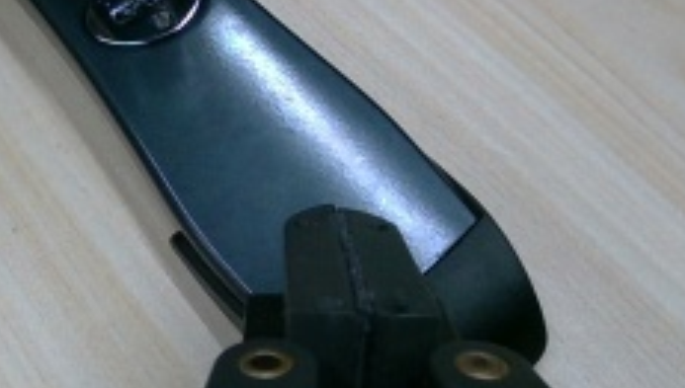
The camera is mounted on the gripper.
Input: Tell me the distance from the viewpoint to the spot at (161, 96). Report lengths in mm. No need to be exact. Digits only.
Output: 130
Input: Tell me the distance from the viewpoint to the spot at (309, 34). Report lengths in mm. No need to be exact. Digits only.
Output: 160
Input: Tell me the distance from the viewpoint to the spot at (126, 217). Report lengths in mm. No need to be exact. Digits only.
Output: 133
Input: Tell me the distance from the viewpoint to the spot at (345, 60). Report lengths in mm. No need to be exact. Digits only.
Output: 157
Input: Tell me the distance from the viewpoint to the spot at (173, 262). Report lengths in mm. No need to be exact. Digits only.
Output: 130
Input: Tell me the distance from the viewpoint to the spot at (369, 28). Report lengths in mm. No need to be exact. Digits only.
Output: 163
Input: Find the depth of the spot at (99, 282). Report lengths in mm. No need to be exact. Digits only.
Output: 126
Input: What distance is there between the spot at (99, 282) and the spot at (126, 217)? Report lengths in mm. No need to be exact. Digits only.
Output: 15
